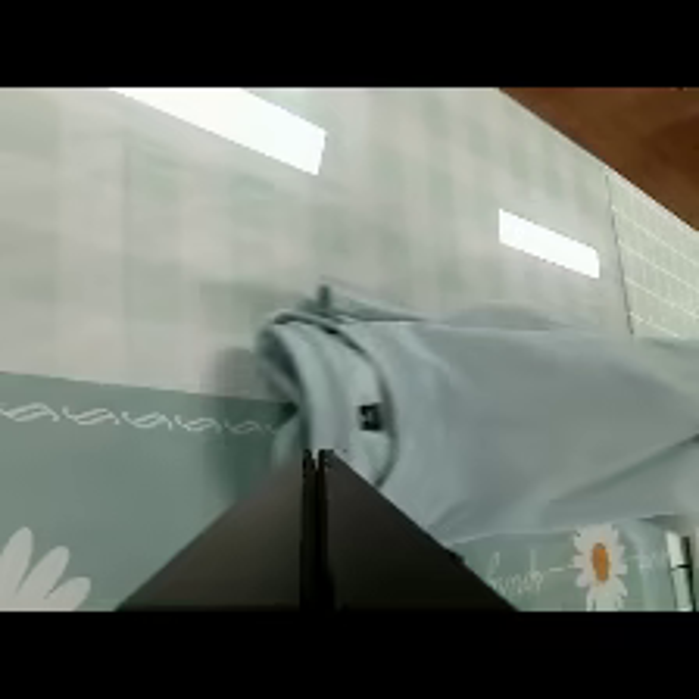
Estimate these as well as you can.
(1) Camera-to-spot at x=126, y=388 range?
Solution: About 16.3 inches.
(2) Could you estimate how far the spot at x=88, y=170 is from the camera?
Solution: Somewhere near 16.8 inches.
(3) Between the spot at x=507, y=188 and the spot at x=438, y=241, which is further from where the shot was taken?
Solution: The spot at x=507, y=188 is deeper.
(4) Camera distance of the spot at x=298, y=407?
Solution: About 19.2 inches.
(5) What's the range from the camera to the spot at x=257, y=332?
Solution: Estimated at 19.4 inches.
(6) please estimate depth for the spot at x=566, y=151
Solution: 36.7 inches or so.
